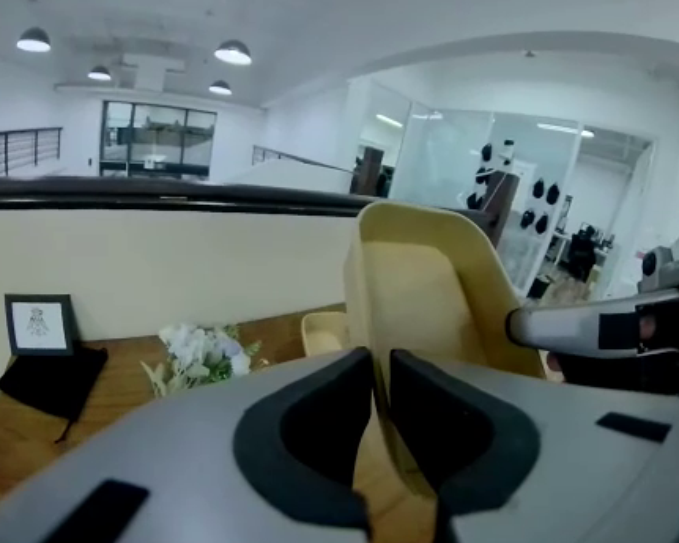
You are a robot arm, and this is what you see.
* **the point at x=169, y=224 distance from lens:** 1.2 feet
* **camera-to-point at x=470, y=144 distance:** 9.6 feet
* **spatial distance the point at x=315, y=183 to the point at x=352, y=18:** 7.1 feet
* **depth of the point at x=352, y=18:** 6.2 feet
